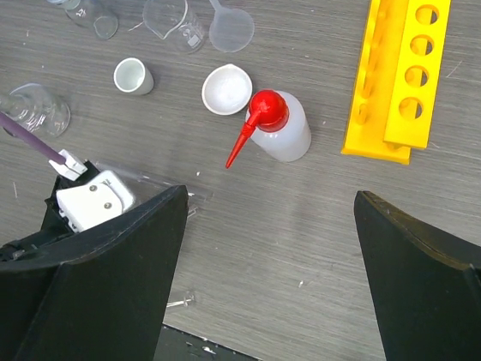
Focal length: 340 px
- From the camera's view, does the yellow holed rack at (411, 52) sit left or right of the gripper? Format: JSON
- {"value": "right"}
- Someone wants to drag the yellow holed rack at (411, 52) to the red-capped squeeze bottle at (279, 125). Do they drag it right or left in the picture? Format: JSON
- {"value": "left"}
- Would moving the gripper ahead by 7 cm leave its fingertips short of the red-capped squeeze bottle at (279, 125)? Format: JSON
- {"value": true}
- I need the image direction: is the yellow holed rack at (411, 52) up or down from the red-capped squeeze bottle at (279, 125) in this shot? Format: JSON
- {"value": "up"}
